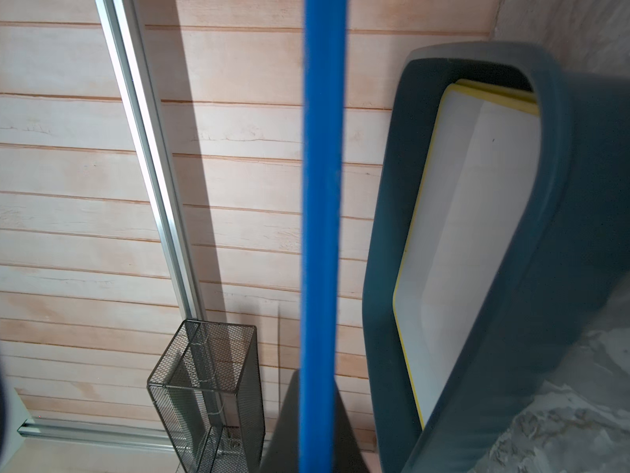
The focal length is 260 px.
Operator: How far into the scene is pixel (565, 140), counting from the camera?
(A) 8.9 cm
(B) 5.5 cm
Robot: A
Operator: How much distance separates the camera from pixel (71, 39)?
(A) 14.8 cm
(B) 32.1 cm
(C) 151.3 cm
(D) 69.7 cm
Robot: B
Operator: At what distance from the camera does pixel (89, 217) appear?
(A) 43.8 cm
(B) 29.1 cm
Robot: A
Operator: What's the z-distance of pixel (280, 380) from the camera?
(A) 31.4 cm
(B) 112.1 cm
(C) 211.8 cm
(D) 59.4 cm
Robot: D
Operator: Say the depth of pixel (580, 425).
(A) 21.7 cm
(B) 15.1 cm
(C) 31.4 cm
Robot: B
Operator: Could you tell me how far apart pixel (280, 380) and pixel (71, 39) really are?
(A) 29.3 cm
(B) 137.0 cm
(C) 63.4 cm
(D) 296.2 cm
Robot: C
